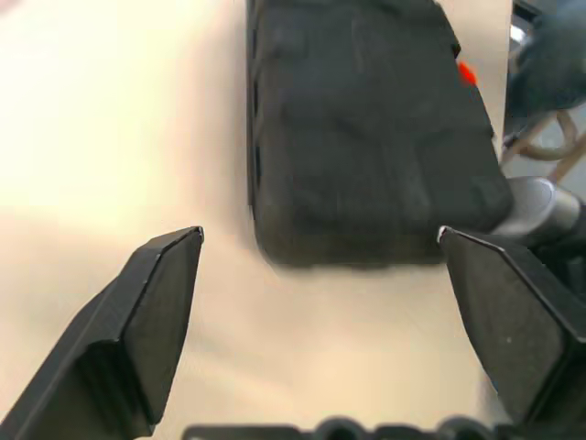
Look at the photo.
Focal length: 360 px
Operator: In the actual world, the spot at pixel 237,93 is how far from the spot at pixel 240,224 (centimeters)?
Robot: About 8 cm.
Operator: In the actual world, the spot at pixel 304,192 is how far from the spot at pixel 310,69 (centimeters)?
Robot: About 8 cm.
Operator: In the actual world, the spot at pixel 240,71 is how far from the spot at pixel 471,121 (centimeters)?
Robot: About 14 cm.
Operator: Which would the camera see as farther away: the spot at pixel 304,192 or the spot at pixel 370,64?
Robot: It's the spot at pixel 370,64.
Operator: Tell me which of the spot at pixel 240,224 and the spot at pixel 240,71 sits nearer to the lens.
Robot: The spot at pixel 240,224 is the nearer one.
